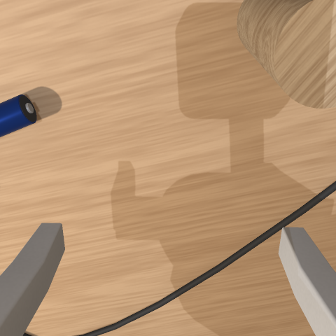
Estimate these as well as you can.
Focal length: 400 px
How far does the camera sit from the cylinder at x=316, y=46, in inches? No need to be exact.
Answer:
The cylinder at x=316, y=46 sits about 4 inches away.
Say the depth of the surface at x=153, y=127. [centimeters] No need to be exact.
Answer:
Depth: 20 centimeters.
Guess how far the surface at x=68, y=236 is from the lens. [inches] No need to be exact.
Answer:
Approximately 9 inches.
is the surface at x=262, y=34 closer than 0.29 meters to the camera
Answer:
Yes
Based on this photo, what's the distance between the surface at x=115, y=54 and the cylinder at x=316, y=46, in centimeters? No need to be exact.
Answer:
My estimate is 10 centimeters.
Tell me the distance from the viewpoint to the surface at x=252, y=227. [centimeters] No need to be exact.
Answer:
I'd estimate 22 centimeters.
